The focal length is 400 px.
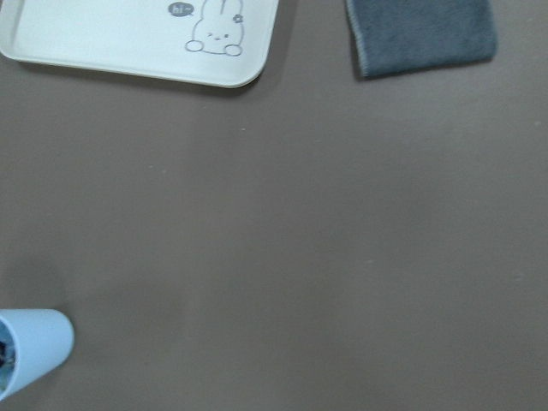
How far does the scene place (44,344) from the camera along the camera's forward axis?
0.35 metres

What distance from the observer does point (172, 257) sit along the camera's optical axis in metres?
0.39

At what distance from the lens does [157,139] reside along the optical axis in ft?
1.33

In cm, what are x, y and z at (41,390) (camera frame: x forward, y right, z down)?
(38.4, -22.8, 18.1)

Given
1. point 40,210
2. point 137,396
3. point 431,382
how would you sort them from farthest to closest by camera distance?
point 40,210
point 137,396
point 431,382

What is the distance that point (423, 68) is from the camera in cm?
38.5

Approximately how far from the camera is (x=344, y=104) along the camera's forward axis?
1.278ft

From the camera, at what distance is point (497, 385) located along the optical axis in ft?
1.14

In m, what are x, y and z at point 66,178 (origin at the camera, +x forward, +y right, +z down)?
(0.409, -0.216, -0.027)

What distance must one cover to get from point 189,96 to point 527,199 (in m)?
0.34

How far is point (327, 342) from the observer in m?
0.36

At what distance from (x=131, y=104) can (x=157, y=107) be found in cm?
2.8

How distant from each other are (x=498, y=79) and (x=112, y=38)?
394 millimetres

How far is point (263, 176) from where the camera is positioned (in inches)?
15.33

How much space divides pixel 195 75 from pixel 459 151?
27.1 cm

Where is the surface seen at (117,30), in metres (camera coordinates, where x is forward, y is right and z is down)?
(0.421, -0.168, -0.185)

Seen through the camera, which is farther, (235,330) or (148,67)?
(148,67)

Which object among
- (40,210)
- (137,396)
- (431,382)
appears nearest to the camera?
(431,382)

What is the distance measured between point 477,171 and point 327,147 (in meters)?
0.14

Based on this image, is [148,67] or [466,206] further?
[148,67]

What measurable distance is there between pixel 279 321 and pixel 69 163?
0.27m

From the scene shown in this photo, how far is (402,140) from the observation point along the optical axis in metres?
0.38

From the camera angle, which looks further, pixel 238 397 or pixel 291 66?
pixel 291 66
